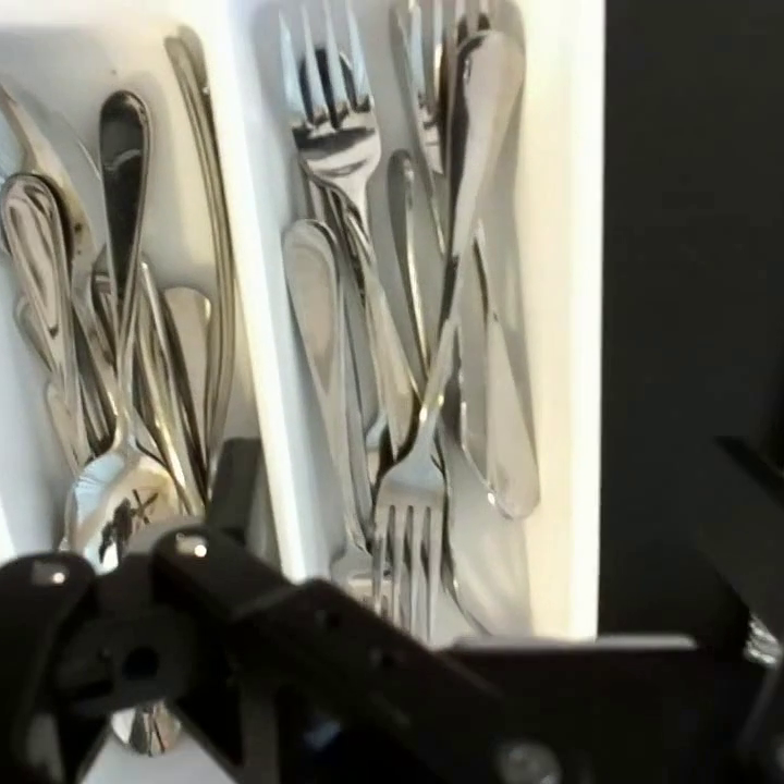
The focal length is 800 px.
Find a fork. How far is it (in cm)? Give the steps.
Position in the image: (338, 143)
Edges: (319, 51), (398, 451)
Span in the image = √((398 − 319)² + (451 − 51)²) = 408 px
Actual span ≈ 13.2 cm
Depth = focal length × actual span / span in the image = 800 × 13.2 / 408 = 25.9 cm
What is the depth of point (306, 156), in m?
0.242
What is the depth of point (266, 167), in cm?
23.3
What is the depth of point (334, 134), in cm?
24.0
